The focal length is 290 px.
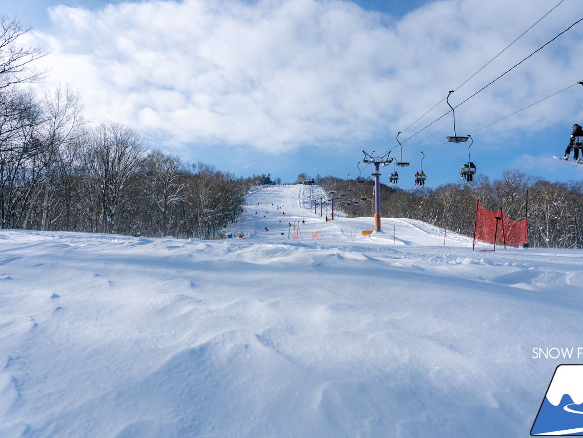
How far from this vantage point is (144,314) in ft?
9.84

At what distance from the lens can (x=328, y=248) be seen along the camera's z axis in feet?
28.1

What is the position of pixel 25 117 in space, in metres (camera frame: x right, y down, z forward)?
(-15.72, -5.98, 17.61)

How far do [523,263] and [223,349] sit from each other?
29.4 feet

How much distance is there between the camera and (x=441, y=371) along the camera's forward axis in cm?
213

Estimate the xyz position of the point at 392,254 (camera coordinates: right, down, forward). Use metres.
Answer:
(3.12, 1.11, 8.81)

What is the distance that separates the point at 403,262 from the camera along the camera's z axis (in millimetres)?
6036

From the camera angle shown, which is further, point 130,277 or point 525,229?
point 525,229

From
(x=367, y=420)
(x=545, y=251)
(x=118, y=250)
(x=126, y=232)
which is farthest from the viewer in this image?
(x=126, y=232)

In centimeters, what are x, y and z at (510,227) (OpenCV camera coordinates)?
(1451, 59, 1871)

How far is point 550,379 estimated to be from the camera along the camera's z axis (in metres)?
2.09

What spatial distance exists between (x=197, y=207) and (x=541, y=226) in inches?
1863

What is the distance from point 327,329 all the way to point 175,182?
38.4m

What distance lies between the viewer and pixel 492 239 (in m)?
19.3

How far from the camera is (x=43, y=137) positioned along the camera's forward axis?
22164mm

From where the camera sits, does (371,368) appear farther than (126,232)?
No

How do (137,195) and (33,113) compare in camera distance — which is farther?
(137,195)

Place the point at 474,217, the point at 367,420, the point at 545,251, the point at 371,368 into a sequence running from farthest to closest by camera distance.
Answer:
the point at 474,217, the point at 545,251, the point at 371,368, the point at 367,420

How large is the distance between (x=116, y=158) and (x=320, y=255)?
2808 centimetres

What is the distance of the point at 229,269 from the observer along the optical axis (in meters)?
4.81

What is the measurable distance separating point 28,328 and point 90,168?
30238 mm

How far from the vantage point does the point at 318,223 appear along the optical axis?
39.2m

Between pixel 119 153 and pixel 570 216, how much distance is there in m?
56.7
